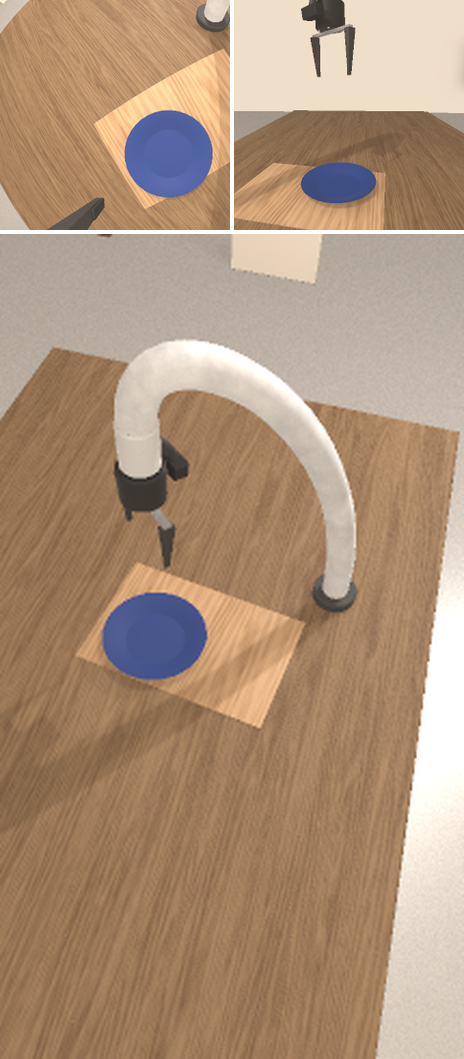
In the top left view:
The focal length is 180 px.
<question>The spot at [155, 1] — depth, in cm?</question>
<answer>Estimated at 43.3 cm.</answer>
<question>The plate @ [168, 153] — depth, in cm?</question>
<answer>Estimated at 38.3 cm.</answer>
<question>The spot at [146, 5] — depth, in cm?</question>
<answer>Estimated at 44.0 cm.</answer>
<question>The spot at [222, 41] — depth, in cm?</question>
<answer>Estimated at 36.8 cm.</answer>
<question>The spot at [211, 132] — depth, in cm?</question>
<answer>Estimated at 35.9 cm.</answer>
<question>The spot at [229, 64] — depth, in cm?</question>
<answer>Estimated at 35.7 cm.</answer>
